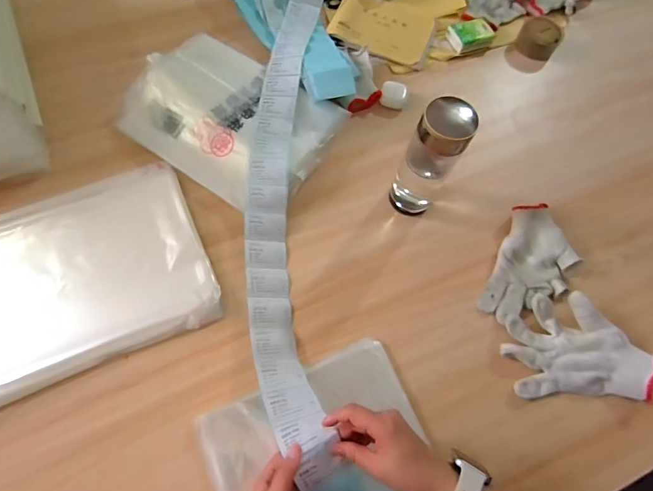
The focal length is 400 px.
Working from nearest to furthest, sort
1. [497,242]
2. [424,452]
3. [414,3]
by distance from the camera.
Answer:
[424,452]
[497,242]
[414,3]

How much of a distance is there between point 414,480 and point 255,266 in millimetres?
312

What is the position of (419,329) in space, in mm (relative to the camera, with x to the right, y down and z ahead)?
(126, 114, 554)

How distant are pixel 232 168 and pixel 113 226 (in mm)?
189

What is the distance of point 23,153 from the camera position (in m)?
0.556

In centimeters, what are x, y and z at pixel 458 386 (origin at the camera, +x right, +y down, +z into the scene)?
(16.8, 18.1, 52.7)

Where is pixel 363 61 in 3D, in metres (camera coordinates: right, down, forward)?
(0.064, -0.321, 0.694)

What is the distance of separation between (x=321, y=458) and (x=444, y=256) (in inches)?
12.77

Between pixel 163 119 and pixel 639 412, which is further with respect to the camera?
pixel 163 119

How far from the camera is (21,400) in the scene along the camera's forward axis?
1.593 ft

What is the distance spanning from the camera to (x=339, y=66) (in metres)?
0.616

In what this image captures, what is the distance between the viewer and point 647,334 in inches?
23.22

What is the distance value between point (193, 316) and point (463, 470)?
35.4 cm

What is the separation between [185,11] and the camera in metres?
0.742

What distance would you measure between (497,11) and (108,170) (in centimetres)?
76.5

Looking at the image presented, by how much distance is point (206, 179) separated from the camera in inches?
23.74

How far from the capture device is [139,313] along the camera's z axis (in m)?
0.531

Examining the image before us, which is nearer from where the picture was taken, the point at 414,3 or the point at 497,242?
the point at 497,242

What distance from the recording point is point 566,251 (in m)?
0.582

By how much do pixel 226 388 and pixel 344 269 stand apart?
0.733ft

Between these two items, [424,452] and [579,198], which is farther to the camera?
[579,198]

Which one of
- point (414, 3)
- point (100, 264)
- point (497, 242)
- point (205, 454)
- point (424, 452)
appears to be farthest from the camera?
point (414, 3)

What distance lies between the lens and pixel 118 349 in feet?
1.688
